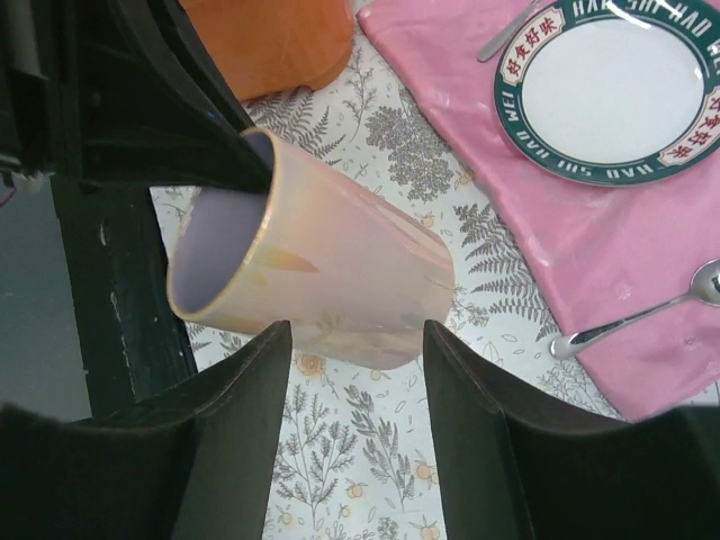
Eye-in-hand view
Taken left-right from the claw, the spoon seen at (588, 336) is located 0.186 m to the right.
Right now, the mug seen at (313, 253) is 0.035 m from the gripper tips.
